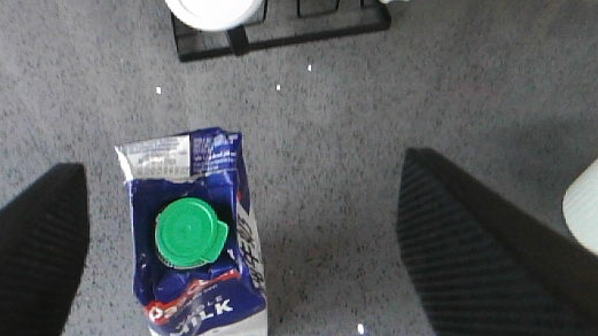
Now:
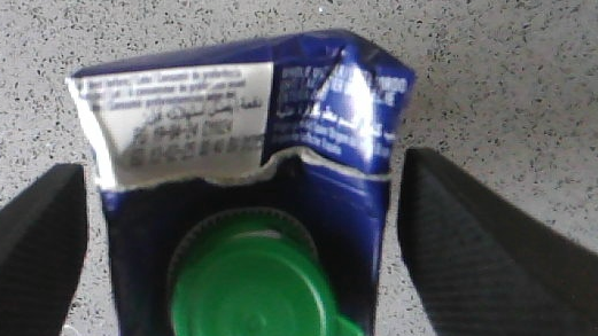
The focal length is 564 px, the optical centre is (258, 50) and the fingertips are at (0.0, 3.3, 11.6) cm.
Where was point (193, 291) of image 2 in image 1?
[162, 220]
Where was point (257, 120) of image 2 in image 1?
[186, 160]
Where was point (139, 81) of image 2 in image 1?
[140, 144]
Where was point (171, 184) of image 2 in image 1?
[152, 179]
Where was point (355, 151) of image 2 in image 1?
[222, 164]
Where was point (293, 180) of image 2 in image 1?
[202, 186]
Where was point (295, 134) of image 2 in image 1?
[203, 168]
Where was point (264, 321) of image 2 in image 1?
[189, 228]
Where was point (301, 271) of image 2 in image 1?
[203, 207]
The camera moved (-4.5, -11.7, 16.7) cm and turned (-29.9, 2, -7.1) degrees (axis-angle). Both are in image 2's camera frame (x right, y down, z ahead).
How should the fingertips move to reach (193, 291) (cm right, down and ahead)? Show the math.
In image 1: (162, 220)
Lens distortion: small
Corrected for the turn = (162, 220) rotated by (29.9, -2, 7.1) degrees = (141, -95)
Parallax in y = -95 - 291 = -386 px
Pixels from centre = -95 - 50 = -145 px
Depth = (focal length * move down - pixels from centre * move ahead) / parallax = (564 * (-11.7) - (-145) * 16.7) / (-386) = (-6598.8 - (-2421.5)) / (-386) = -4177.3 / (-386) = 10.8 cm
Right of the camera = (x - centre x) * depth / focal length = (193 - 258) * 10.8 / 564 = -1.2 cm
Down from the camera = (y - centre y) * depth / focal length = (291 - 50) * 10.8 / 564 = 4.6 cm
From the fingertips = (right, down, depth) - fingertips = (-1.2, 4.6, 10.8) - (0.0, 3.3, 11.6) = (-1.2, 1.3, -0.8) cm
Would closing now pinch that exact spot? yes
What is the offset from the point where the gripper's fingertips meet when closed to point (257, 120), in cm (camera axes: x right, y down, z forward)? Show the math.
In image 1: (186, 160)
Lens distortion: small
Corrected for the turn = (186, 160) rotated by (29.9, -2, 7.1) degrees = (168, -154)
Parallax in y = -154 - 120 = -274 px
Pixels from centre = -154 - 50 = -204 px
Depth = (focal length * move down - pixels from centre * move ahead) / parallax = (564 * (-11.7) - (-204) * 16.7) / (-274) = (-6598.8 - (-3406.8)) / (-274) = -3192 / (-274) = 11.6 cm
Right of the camera = (x - centre x) * depth / focal length = (257 - 258) * 11.6 / 564 = 0.0 cm
Down from the camera = (y - centre y) * depth / focal length = (120 - 50) * 11.6 / 564 = 1.4 cm
From the fingertips = (right, down, depth) - fingertips = (0.0, 1.4, 11.6) - (0.0, 3.3, 11.6) = (0.0, -1.9, 0.0) cm
Would closing now pinch that exact spot? maybe
